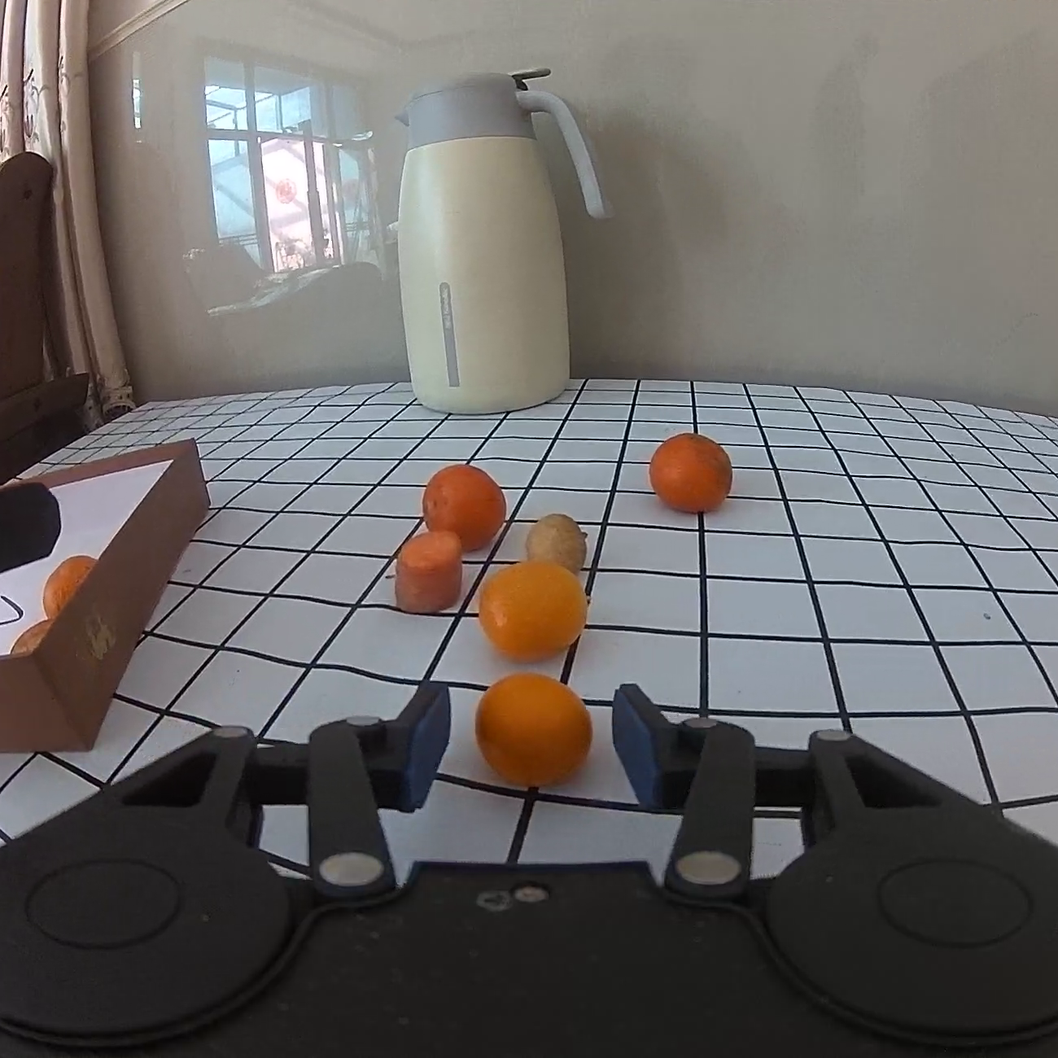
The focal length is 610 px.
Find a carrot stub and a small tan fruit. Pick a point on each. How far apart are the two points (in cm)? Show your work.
Carrot stub: at (430, 570), depth ~ 22.9 cm
Small tan fruit: at (557, 544), depth ~ 24.0 cm
Difference across the image ~ 5.0 cm
Depth difference = 24.0 - 22.9 = 1.1 cm
Total distance = sqrt(difference across the image**2 + depth difference**2) = sqrt(5.0**2 + 1.1**2) = 5.1 cm
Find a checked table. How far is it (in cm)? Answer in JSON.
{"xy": [914, 570], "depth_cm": 23.7}
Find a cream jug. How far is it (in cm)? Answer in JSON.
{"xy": [484, 245], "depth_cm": 39.2}
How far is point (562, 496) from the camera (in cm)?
32.4
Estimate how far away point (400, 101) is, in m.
0.457
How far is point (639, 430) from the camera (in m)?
0.404
